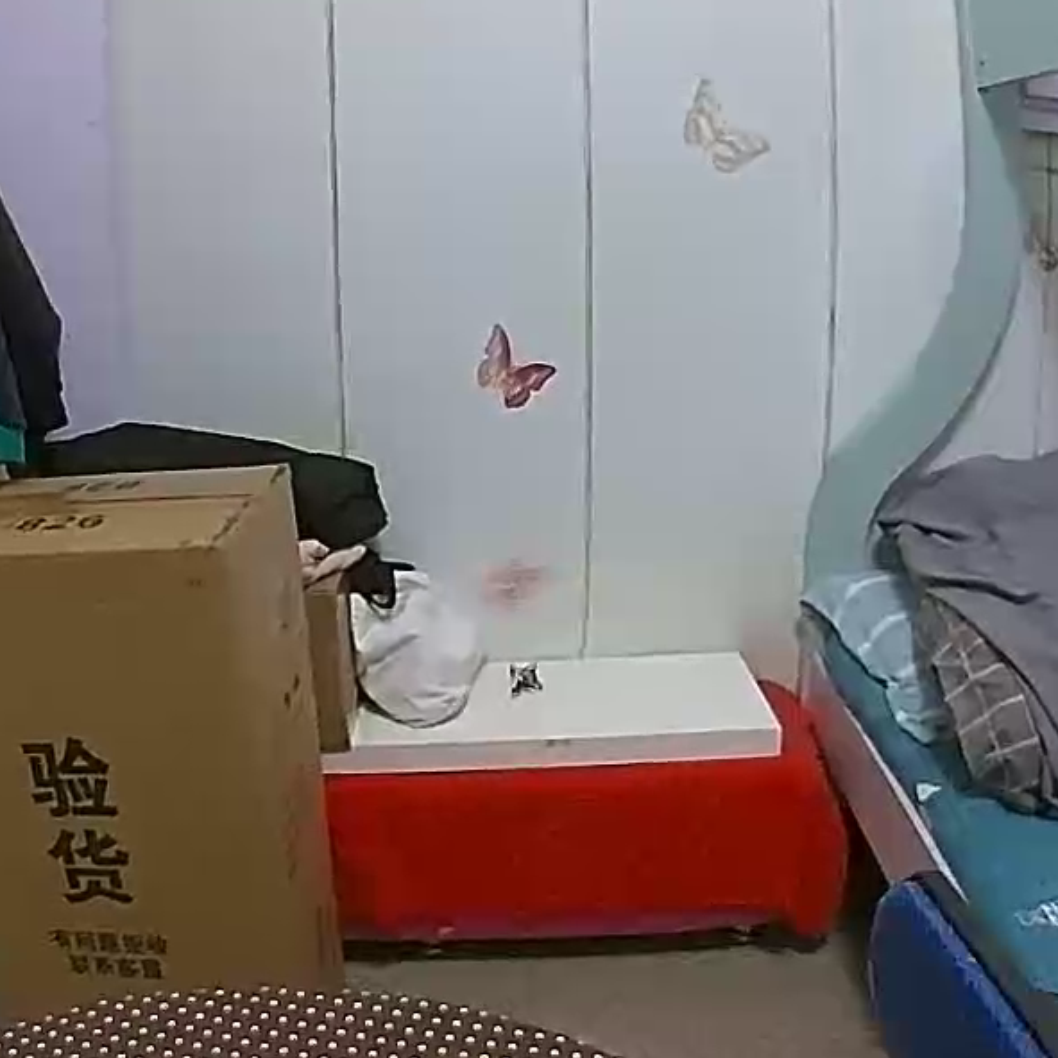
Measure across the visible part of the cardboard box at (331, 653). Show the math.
Physical size ≈ 24.6 cm
Endpoints: (324, 584), (341, 750)
Apparent size = √((341 − 324)² + (750 − 584)²) = 167 px
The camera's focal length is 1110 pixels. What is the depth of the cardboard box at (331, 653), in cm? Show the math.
Distance = focal length × physical size / apparent size = 1110 × 24.6 / 167 = 163.5 cm
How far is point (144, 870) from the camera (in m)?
1.238
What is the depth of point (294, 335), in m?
1.748
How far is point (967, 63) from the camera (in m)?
1.507
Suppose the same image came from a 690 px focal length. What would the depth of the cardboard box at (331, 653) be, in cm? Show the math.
Distance = focal length × physical size / apparent size = 690 × 24.6 / 167 = 101.6 cm
